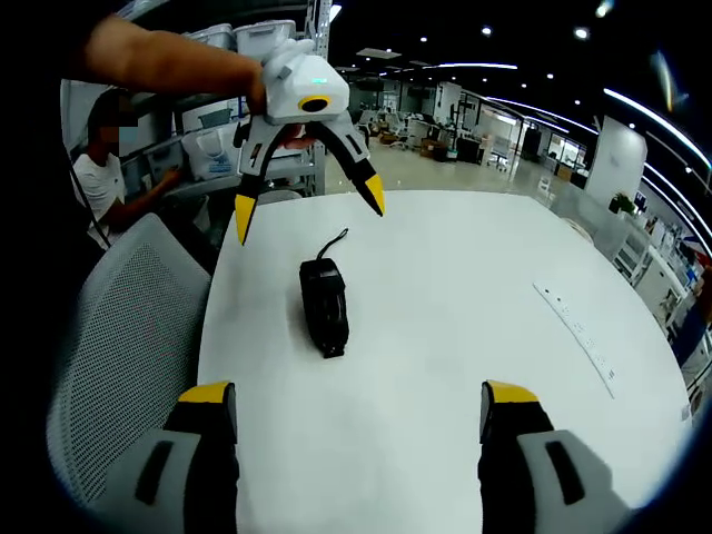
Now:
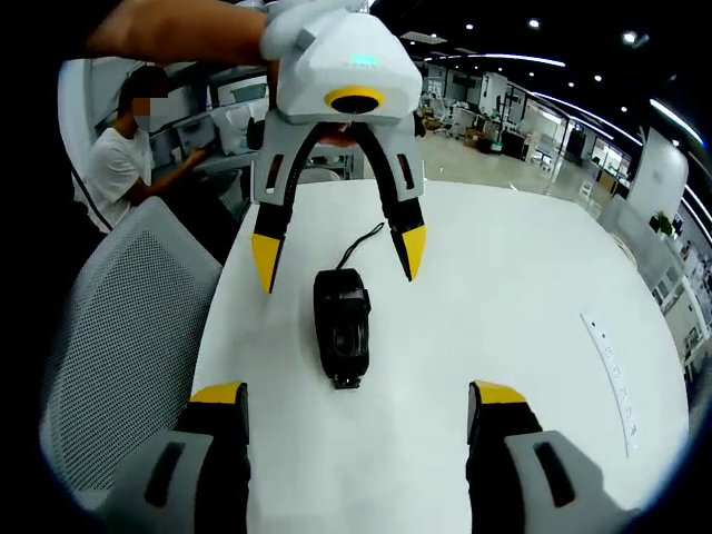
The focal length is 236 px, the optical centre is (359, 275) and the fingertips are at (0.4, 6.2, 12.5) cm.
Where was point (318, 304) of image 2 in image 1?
[305, 283]
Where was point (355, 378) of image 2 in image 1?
[340, 346]
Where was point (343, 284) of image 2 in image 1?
[322, 267]
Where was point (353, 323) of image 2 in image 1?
[333, 294]
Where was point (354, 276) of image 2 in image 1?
[330, 263]
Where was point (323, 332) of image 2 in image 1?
[311, 305]
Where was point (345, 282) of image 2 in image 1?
[324, 266]
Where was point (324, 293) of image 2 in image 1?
[308, 275]
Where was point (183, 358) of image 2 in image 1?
[185, 355]
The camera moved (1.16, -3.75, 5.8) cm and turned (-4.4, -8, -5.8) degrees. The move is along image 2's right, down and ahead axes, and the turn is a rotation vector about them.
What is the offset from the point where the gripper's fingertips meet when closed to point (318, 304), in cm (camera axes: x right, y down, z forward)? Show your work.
Match in image 1: (305, 283)
Lens distortion: small
Without the rotation = (305, 283) rotated by (4.4, 8, 5.8) degrees = (339, 261)
Parallax in y = 261 - 304 = -43 px
Pixels from centre = 261 - 275 = -14 px
Depth = (focal length × move down - pixels from centre × move ahead) / parallax = (236 × (-3.75) - (-14) × 5.8) / (-43) = (-885 - (-81.2)) / (-43) = -803.8 / (-43) = 18.7 cm
Right of the camera = (x - centre x) × depth / focal length = (318 - 359) × 18.7 / 236 = -3.2 cm
Down from the camera = (y - centre y) × depth / focal length = (304 - 275) × 18.7 / 236 = 2.3 cm
Offset = (right, down, depth) - fingertips = (-3.2, 2.3, 18.7) - (0.4, 6.2, 12.5) = (-3.6, -3.9, 6.2) cm
Between the fingers? no
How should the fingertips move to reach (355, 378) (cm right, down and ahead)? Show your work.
Match in image 1: (340, 346)
Lens distortion: too large to triangulate
Depth by eye ≈ 20.9 cm
Right of the camera ≈ -0.4 cm
Down from the camera ≈ 9.8 cm
Offset = (right, down, depth) - fingertips = (-0.4, 9.8, 20.9) - (0.4, 6.2, 12.5) = (-0.8, 3.6, 8.4) cm
Between the fingers? no
